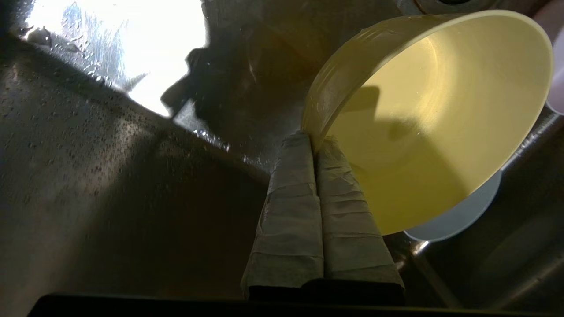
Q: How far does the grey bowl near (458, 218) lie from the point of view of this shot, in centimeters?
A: about 32.3 centimeters
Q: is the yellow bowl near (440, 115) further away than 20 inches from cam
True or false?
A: false
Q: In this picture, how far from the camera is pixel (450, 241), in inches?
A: about 14.2 inches
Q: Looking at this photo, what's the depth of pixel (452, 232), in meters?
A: about 0.330 meters
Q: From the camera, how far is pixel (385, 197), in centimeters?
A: about 21.5 centimeters
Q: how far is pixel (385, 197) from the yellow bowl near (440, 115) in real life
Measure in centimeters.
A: about 7.4 centimeters
